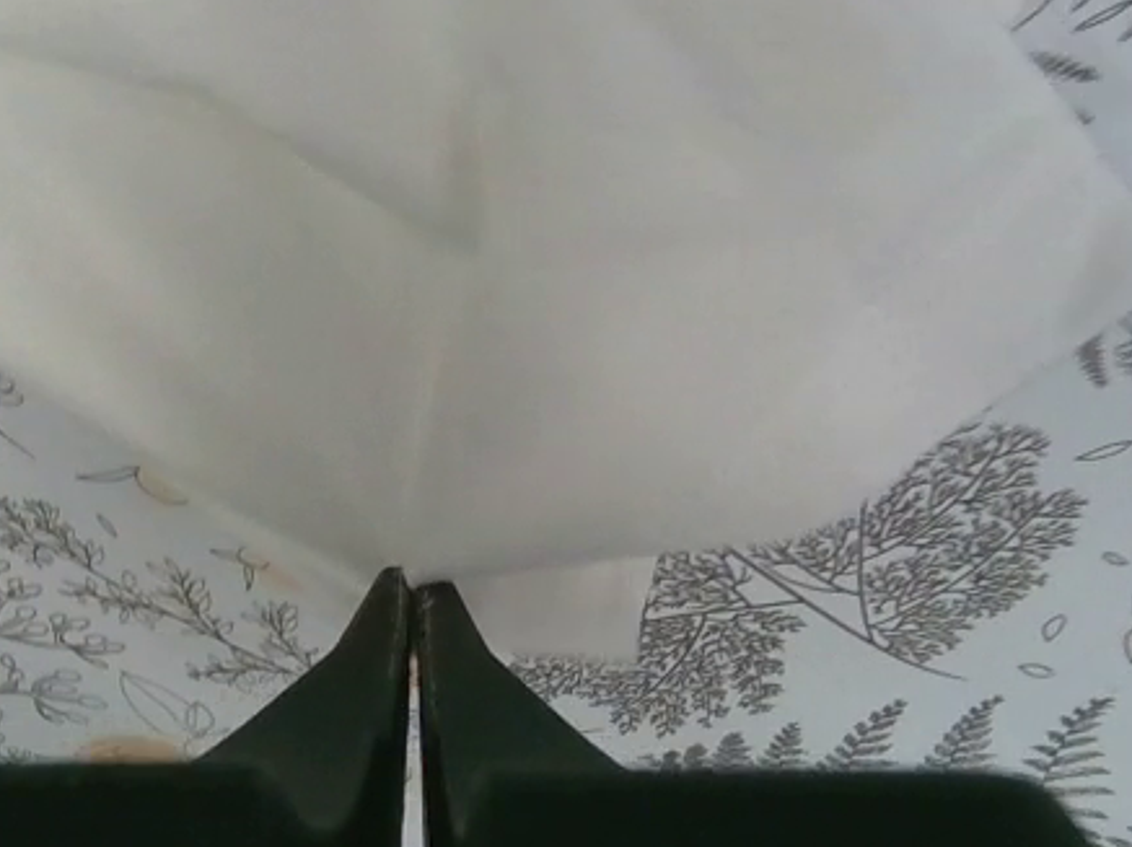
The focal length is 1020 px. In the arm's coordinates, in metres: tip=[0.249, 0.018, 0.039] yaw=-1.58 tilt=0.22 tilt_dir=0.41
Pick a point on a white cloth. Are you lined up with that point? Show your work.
White cloth: pixel (501, 198)
Going straight down, the gripper lands at: (428, 484)
Offset right in the picture: about 0.010 m
Offset up in the picture: about 0.049 m
Picture right, in the arm's axes = (cos(yaw), sin(yaw)) = (cos(-1.58), sin(-1.58)) = (-0.009, -1.000)
Picture up, in the arm's axes = (-sin(yaw), cos(yaw)) = (1.000, -0.009)
Move = offset right * picture right + offset up * picture up = 0.010 * (-0.009, -1.000) + 0.049 * (1.000, -0.009) = (0.049, -0.010) m
New position = tip + move = (0.249, 0.018) + (0.049, -0.010) = (0.298, 0.008) m
Distance to move = sqrt(0.049^2 + (-0.010)^2) = 0.050 m
Lined up (within 0.02 m)? 0.050 >= 0.02, so no
